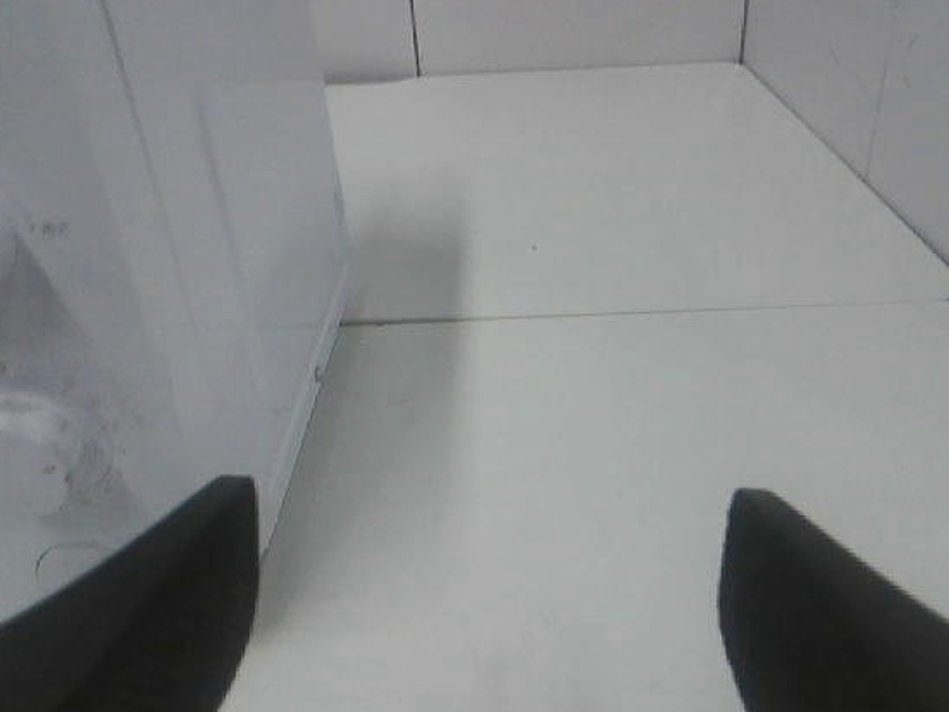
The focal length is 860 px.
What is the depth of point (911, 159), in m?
0.613
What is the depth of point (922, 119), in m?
0.598
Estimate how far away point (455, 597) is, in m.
0.344
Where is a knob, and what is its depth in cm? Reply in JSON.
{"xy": [18, 452], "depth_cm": 25.6}
